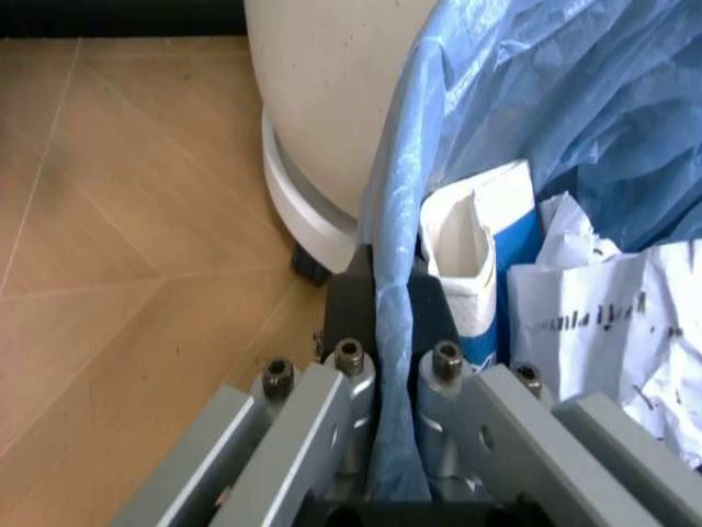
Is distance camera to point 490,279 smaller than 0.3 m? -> Yes
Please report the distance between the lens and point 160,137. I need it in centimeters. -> 59.1 cm
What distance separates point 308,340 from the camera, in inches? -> 18.2 in
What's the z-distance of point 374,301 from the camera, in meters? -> 0.109 m
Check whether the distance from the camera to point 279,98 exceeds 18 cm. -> Yes
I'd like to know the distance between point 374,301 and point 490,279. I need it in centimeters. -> 6.7 cm
